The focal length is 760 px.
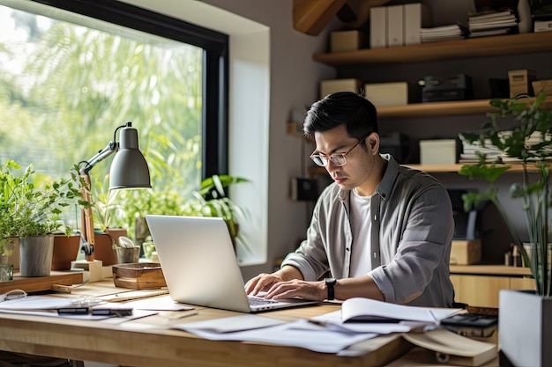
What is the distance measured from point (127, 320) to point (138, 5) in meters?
2.15

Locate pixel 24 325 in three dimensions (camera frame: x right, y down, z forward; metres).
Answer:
(-0.70, 0.39, 2.11)

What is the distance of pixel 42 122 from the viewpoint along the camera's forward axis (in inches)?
135

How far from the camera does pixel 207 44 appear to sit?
438 centimetres

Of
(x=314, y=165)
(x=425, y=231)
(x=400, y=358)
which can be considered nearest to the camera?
(x=400, y=358)

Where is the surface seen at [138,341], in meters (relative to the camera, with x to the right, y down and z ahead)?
(-0.34, 0.40, 1.91)

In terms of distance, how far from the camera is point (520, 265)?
4086 mm

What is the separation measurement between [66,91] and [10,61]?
35 cm

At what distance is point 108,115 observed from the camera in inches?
148

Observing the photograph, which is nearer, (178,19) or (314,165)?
(178,19)

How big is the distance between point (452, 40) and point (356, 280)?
244 cm

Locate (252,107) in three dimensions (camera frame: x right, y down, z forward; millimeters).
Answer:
(-135, -439, 4426)

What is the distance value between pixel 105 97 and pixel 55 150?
42 centimetres

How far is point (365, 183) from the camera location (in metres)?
2.87

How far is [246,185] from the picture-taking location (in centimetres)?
444

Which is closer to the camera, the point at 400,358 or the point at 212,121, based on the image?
the point at 400,358

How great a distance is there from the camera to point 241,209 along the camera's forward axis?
4.41 meters

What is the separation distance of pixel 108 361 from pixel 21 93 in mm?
1703

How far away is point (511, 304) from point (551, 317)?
11 cm

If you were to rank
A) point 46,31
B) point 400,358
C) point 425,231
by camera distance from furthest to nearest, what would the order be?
1. point 46,31
2. point 425,231
3. point 400,358

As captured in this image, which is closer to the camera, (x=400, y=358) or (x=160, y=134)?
(x=400, y=358)

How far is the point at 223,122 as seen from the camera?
449 cm

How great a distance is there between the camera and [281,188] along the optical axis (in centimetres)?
452
